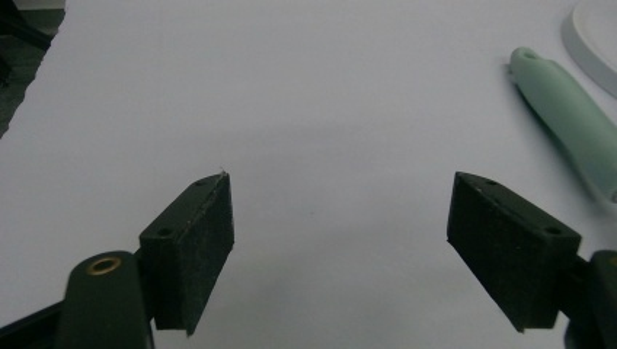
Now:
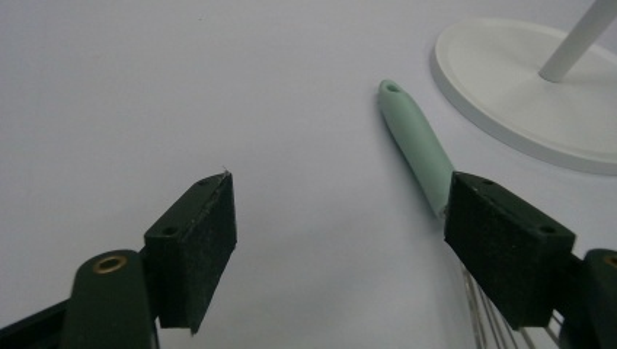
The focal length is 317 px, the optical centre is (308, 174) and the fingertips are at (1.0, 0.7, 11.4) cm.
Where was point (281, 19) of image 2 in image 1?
out of view
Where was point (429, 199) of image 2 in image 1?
[584, 176]
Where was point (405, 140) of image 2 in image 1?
[553, 110]
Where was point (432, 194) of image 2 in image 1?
[595, 170]
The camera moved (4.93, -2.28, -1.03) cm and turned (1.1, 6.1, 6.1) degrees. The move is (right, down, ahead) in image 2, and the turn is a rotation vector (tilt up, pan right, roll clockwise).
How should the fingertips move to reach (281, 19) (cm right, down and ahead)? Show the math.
Match in image 1: out of view, so can't triangulate
Estimated depth ≈ 31.8 cm
Right of the camera ≈ -2.7 cm
Down from the camera ≈ -15.7 cm
From the fingertips = (right, down, depth) - fingertips = (-2.7, -15.7, 31.8) - (1.0, 0.7, 11.4) = (-3.7, -16.4, 20.4) cm
Would the fingertips close on that exact spot? no
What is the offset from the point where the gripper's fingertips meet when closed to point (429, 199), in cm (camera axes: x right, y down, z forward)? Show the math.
Match in image 1: (584, 176)
Lens distortion: small
Corrected for the turn = (584, 176) rotated by (-1.1, -6.1, -6.1) degrees = (529, 156)
Shift in x = 529 - 429 = 100 px
Pixels from centre = 529 - 308 = 221 px
Depth = (focal length * move right - pixels from centre * move ahead) / shift = (317 * 4.93 - 221 * (-1.03)) / 100 = (1562.81 - (-227.63)) / 100 = 1790.44 / 100 = 17.9 cm
Right of the camera = (x - centre x) * depth / focal length = (429 - 308) * 17.9 / 317 = 6.8 cm
Down from the camera = (y - centre y) * depth / focal length = (199 - 174) * 17.9 / 317 = 1.4 cm
From the fingertips = (right, down, depth) - fingertips = (6.8, 1.4, 17.9) - (1.0, 0.7, 11.4) = (5.8, 0.7, 6.5) cm
Would the fingertips close on that exact spot? no
